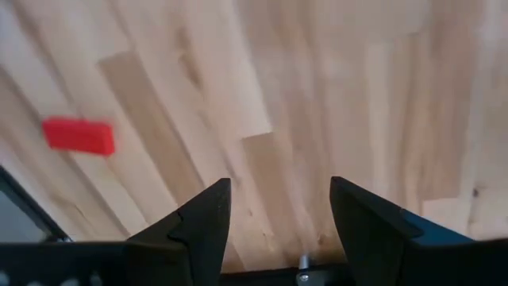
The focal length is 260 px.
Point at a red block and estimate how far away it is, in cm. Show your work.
Pixel: (73, 134)
Edges: (43, 130), (113, 140)
Span in pixels = √((113 − 43)² + (140 − 130)²) = 71 px
Physical span ≈ 6.6 cm
Distance = focal length × physical span / span in pixels = 260 × 6.6 / 71 = 24.2 cm
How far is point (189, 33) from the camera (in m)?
0.20
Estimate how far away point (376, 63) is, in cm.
20.4
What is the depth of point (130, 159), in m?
0.27
